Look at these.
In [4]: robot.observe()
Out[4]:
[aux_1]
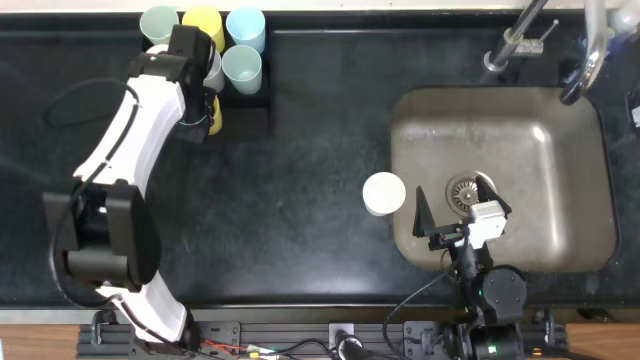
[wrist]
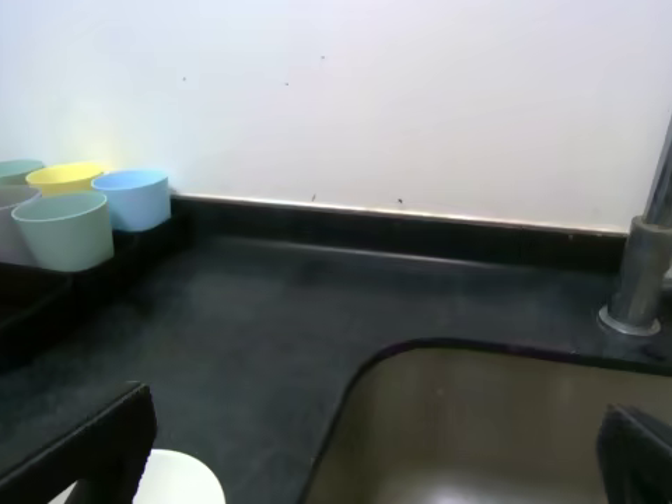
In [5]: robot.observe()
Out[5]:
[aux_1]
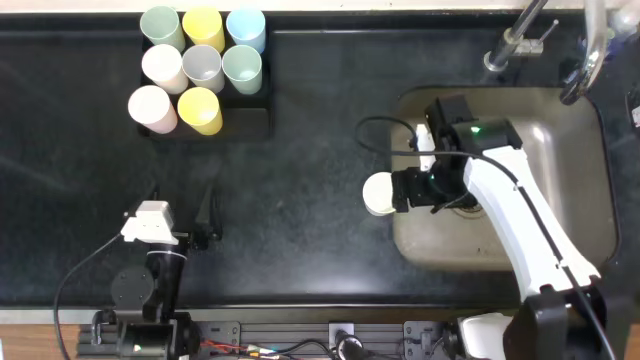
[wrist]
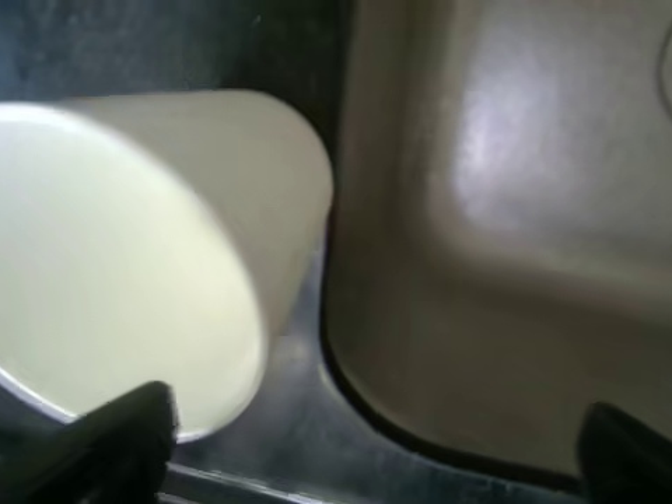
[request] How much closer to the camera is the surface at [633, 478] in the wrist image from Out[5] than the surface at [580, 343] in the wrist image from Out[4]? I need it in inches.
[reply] 11.2in
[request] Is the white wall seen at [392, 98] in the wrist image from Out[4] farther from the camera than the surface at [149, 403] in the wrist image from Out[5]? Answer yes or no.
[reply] Yes
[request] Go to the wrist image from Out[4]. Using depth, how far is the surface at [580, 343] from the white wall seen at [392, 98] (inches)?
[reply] 11.6in
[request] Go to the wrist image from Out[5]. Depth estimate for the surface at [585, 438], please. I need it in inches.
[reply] 3.5in
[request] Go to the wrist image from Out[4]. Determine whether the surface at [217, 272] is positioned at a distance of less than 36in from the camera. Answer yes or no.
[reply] Yes
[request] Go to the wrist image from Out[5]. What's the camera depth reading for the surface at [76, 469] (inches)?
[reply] 2.8in
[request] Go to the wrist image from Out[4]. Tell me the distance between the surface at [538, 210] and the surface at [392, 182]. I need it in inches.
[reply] 6.3in
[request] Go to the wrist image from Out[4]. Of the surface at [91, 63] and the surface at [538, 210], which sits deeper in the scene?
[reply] The surface at [91, 63]
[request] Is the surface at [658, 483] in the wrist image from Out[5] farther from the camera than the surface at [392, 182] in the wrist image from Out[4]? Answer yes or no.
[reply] No
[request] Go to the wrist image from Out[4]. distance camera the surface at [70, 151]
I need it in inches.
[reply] 24.3in
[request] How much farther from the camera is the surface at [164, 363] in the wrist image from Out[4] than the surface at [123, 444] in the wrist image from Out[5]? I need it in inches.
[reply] 11.2in
